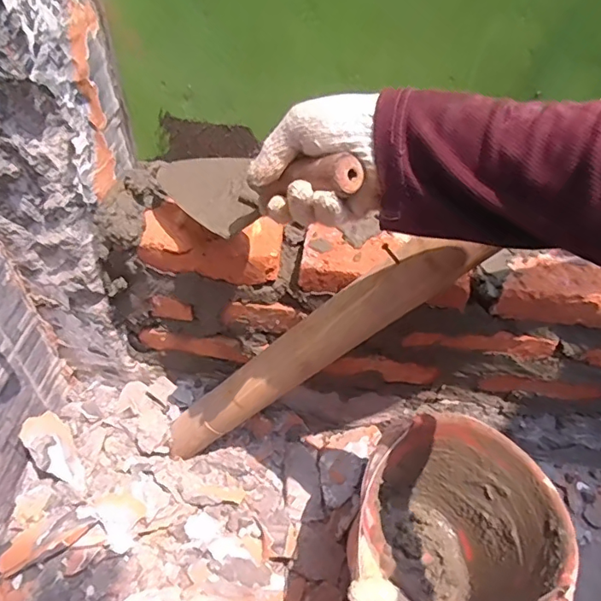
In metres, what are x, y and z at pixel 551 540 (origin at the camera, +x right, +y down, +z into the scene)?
(0.275, 0.264, 0.555)

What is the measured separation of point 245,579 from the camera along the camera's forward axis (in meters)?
0.619

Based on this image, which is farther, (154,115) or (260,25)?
(154,115)

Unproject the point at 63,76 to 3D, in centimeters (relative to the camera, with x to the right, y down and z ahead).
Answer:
(-22.5, -21.3, 49.3)

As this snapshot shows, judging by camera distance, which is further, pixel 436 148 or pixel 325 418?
pixel 325 418

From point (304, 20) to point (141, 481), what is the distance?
58.0 centimetres

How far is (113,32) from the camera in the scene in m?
0.539

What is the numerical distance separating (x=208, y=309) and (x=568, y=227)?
44.0cm

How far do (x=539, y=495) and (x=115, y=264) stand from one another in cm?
57.4

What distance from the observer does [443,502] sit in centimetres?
67.2

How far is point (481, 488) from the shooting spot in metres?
0.644

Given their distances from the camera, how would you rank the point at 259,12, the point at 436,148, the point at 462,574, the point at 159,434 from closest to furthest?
the point at 436,148 < the point at 259,12 < the point at 462,574 < the point at 159,434

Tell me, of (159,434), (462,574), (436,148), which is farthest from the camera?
(159,434)

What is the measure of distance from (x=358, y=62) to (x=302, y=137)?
214mm

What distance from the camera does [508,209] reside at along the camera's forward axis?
13.40 inches

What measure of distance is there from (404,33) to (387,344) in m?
0.356

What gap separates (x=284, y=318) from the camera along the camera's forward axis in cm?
64.7

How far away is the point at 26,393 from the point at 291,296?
1.177ft

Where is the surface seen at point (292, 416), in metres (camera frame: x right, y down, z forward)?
(-0.012, 0.174, 0.763)

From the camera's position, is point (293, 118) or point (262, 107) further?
point (262, 107)

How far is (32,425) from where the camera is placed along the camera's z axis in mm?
652

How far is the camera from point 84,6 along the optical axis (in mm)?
507

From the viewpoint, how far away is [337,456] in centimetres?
73.4
